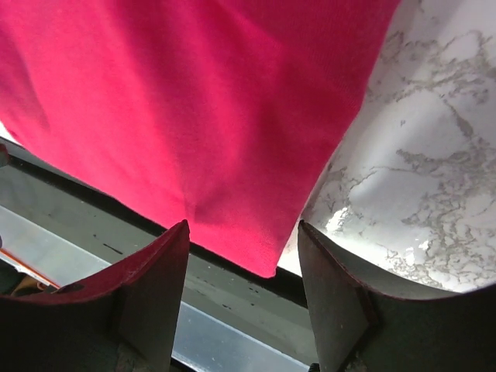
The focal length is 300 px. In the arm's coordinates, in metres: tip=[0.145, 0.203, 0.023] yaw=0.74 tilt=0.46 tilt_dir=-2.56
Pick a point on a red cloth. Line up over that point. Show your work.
Red cloth: at (204, 111)
Where the gripper would land: (242, 228)
Offset right in the image ≈ -0.017 m
Offset up in the image ≈ 0.059 m
Image right, in the arm's axes = (cos(yaw), sin(yaw)) = (cos(0.74), sin(0.74)) = (0.738, 0.674)
Image up, in the arm's axes = (-sin(yaw), cos(yaw)) = (-0.674, 0.738)
Move = offset right * image right + offset up * image up = -0.017 * (0.738, 0.674) + 0.059 * (-0.674, 0.738) = (-0.052, 0.032) m
New position = tip + move = (0.145, 0.203) + (-0.052, 0.032) = (0.093, 0.235) m
Length of the move = sqrt((-0.052)^2 + 0.032^2) = 0.061 m
Lined up already (within 0.02 m)? 0.061 >= 0.02, so no
